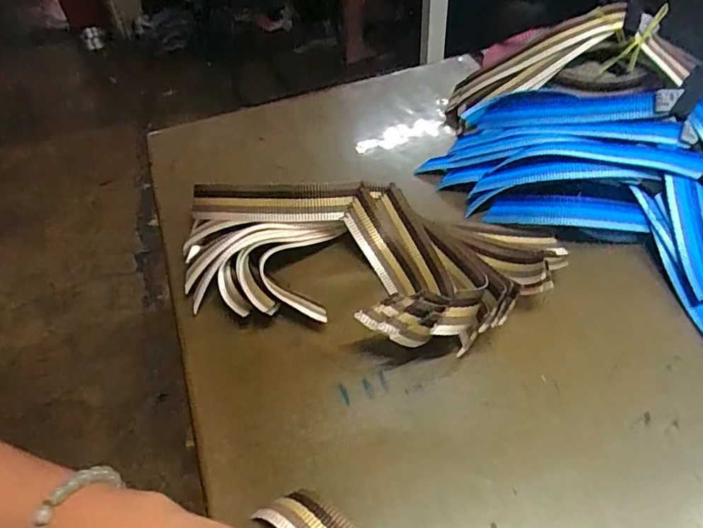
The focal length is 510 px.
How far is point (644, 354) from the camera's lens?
0.372 metres

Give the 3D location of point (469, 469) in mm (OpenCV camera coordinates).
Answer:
(75, 130, 322)

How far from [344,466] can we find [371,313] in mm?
100

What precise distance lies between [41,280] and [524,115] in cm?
150.9

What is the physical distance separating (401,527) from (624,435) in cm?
15.8

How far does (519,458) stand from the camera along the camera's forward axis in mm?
326

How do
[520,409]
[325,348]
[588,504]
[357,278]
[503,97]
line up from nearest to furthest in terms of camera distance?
[588,504]
[520,409]
[325,348]
[357,278]
[503,97]

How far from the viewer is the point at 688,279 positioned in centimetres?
39.4

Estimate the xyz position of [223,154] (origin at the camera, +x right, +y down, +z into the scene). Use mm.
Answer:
(-180, -153, 711)

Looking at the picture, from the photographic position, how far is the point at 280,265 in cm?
43.1

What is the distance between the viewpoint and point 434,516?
0.996ft

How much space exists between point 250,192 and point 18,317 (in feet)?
4.607

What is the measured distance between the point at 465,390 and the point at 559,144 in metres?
0.247

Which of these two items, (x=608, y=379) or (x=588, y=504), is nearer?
(x=588, y=504)

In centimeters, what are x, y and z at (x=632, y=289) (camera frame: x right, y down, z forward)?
(22.7, 2.1, 41.0)

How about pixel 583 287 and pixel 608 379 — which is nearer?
pixel 608 379

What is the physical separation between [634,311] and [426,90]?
40.4 centimetres

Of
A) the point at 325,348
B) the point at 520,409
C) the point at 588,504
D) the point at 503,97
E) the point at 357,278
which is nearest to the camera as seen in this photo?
the point at 588,504

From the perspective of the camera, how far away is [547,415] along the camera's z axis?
346 millimetres

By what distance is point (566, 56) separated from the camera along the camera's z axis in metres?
0.525

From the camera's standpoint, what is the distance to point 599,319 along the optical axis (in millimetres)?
394

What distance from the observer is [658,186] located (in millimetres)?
432

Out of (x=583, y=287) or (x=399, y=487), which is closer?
(x=399, y=487)
